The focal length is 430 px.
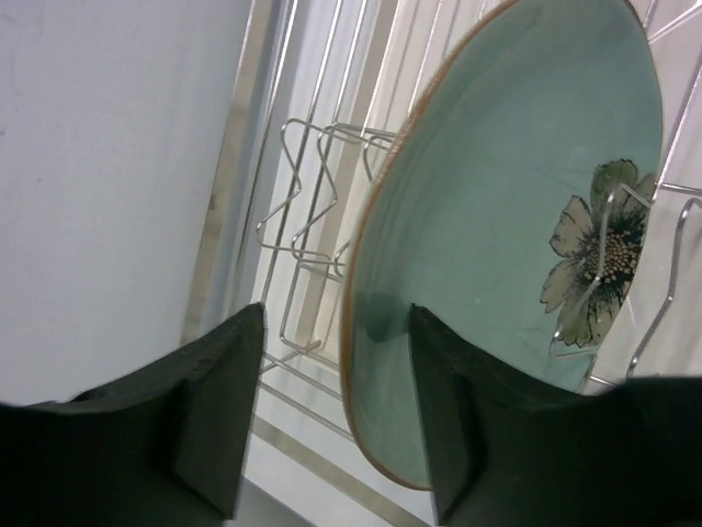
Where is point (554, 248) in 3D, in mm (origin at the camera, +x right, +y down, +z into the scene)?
(88, -7, 188)

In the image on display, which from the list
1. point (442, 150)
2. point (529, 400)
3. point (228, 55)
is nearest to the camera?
point (529, 400)

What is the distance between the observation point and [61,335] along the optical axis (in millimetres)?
360

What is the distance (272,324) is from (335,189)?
0.123 metres

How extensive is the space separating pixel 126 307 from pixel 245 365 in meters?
0.334

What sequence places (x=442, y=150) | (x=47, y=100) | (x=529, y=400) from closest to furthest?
(x=529, y=400) < (x=442, y=150) < (x=47, y=100)

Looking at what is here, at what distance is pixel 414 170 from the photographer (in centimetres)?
11.7

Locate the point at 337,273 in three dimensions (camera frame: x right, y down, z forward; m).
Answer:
(-0.014, 0.008, 0.336)

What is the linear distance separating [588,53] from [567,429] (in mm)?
149

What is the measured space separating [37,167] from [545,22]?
1.139 feet

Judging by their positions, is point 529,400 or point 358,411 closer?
point 529,400

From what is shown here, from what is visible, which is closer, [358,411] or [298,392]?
[358,411]

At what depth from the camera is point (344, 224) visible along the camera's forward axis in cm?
34.6

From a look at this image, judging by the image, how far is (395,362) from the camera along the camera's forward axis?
13.9 cm

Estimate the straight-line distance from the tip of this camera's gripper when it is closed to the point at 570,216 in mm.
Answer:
116

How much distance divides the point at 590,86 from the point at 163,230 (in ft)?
1.226

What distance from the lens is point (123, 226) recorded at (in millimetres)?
379

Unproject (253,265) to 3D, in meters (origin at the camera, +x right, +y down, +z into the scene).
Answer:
(-0.100, 0.001, 0.425)

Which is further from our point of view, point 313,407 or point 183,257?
point 183,257

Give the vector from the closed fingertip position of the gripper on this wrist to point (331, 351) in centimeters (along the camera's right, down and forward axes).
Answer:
(-1.2, 5.1, 19.3)

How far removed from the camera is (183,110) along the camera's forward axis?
0.398 m

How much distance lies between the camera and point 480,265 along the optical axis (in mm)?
162

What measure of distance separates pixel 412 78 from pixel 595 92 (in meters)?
0.188

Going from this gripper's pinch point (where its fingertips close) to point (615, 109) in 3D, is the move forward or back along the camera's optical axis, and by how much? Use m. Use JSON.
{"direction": "forward", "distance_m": 0.023}

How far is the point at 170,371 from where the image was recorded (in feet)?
0.289

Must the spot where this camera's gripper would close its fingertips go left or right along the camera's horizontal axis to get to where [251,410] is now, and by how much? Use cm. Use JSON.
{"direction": "left", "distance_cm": 2.5}

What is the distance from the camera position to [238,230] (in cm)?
44.4
